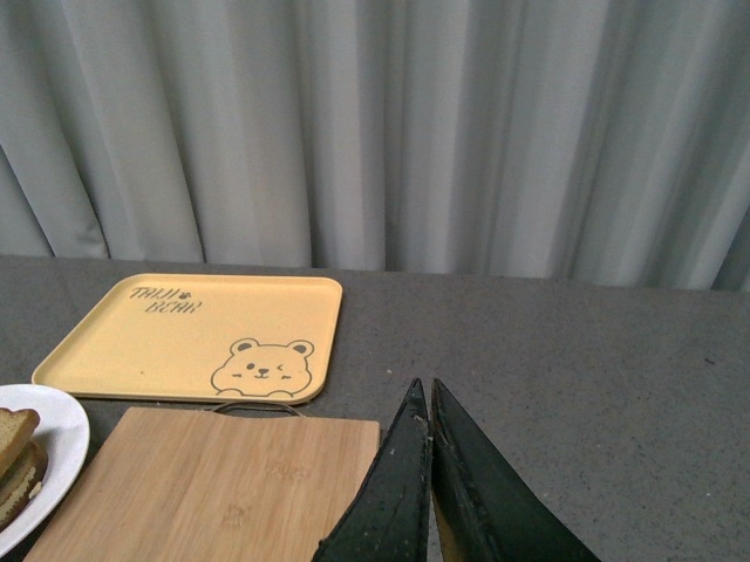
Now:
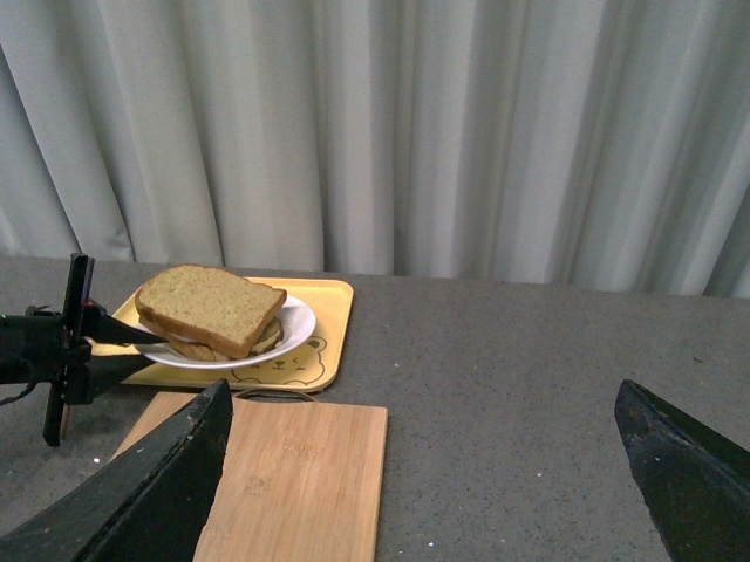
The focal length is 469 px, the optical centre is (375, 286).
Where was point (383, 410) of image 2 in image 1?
[375, 424]
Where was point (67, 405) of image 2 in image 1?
moved
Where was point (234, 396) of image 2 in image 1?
[213, 410]
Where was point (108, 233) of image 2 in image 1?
[78, 228]
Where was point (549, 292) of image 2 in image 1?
[549, 288]
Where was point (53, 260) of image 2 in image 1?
[20, 258]
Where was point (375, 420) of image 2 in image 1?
[366, 436]
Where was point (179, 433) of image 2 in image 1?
on the gripper
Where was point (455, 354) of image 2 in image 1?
[452, 358]
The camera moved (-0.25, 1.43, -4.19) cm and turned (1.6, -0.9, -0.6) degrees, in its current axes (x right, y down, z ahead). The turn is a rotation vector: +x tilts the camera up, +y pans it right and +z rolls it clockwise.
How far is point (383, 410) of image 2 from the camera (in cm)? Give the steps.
Match in image 1: (375, 424)
Lens distortion: small
Corrected for the turn = (375, 424) rotated by (-1.6, 0.9, 0.6) degrees = (381, 438)
Disparity in y = 438 - 410 = 28 px
Pixels from centre = 438 - 286 = 152 px
Depth = (focal length · move down - pixels from centre · move ahead) / disparity = (469 · 1.43 - 152 · (-4.19)) / 28 = (670.67 - (-636.88)) / 28 = 1307.55 / 28 = 46.7 cm
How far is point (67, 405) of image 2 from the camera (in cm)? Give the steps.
Match in image 1: it moved, so can't triangulate
Depth ≈ 41.5 cm
